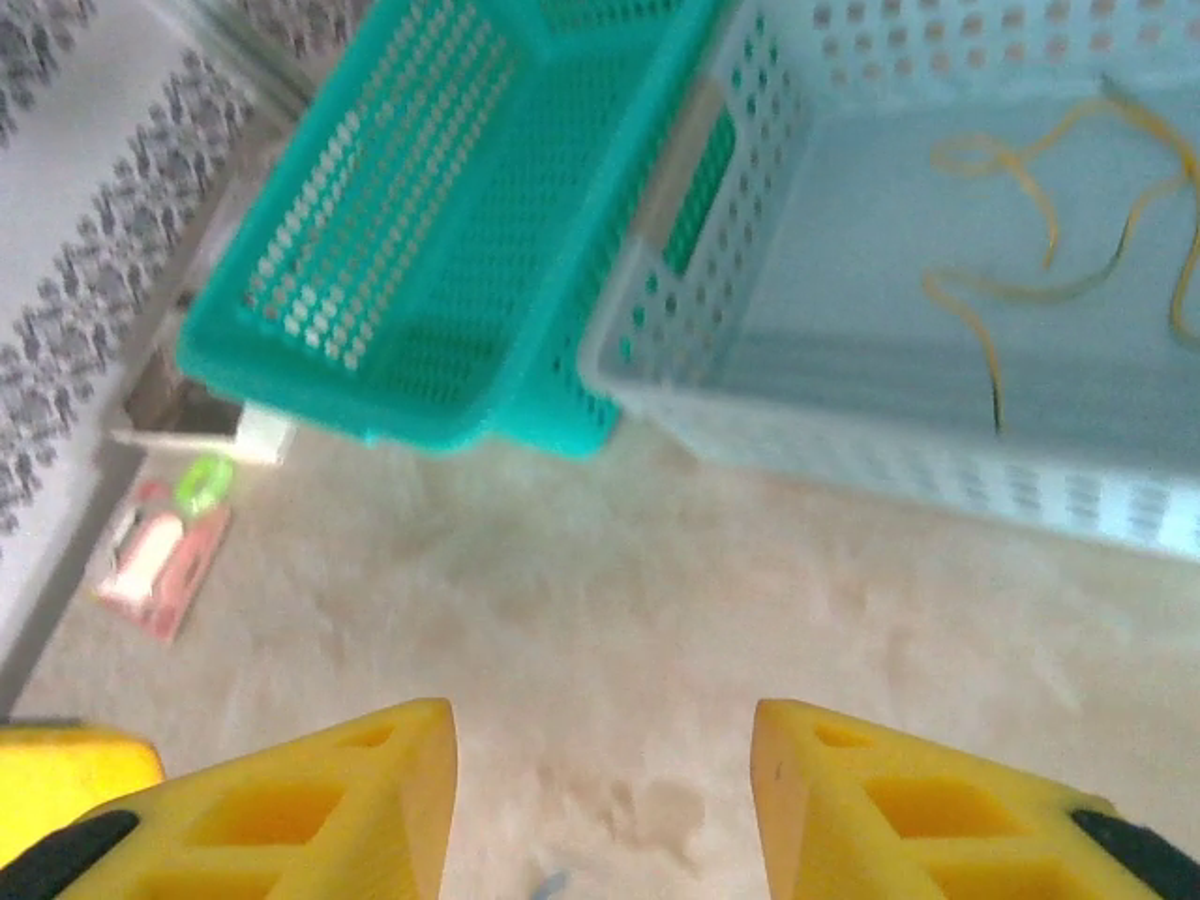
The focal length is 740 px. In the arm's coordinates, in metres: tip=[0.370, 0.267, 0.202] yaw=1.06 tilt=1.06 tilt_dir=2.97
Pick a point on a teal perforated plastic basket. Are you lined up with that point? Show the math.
Teal perforated plastic basket: at (405, 285)
Spot straight below the gripper: (902, 817)
Offset right in the picture ≈ -0.237 m
Offset up in the picture ≈ 0.317 m
Picture right, in the arm's axes = (cos(yaw), sin(yaw)) = (cos(1.06), sin(1.06)) = (0.489, 0.872)
Picture up, in the arm's axes = (-sin(yaw), cos(yaw)) = (-0.872, 0.489)
Move = offset right · picture right + offset up · picture up = -0.237 · (0.489, 0.872) + 0.317 · (-0.872, 0.489) = (-0.392, -0.052) m
Target = tip + move = (0.370, 0.267) + (-0.392, -0.052) = (-0.022, 0.215) m
Length of the move = √((-0.392)² + (-0.052)²) = 0.395 m
Lined up (within 0.02 m)? 0.395 ≥ 0.02, so no
